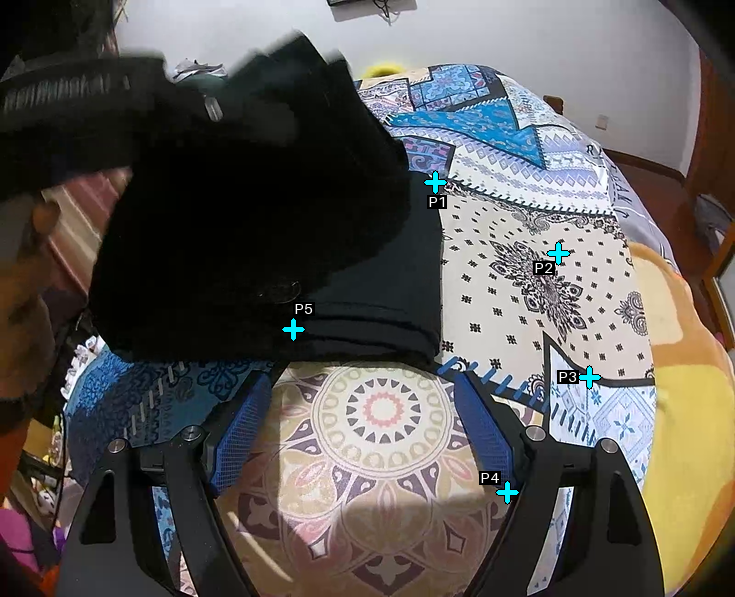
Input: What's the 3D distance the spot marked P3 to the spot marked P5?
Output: 20.1 centimetres
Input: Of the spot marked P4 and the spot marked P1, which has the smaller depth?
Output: the spot marked P4
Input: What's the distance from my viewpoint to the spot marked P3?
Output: 15.0 centimetres
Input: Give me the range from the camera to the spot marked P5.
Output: 12.8 centimetres
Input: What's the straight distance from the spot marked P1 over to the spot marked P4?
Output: 31.7 centimetres
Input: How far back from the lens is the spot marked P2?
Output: 23.3 centimetres
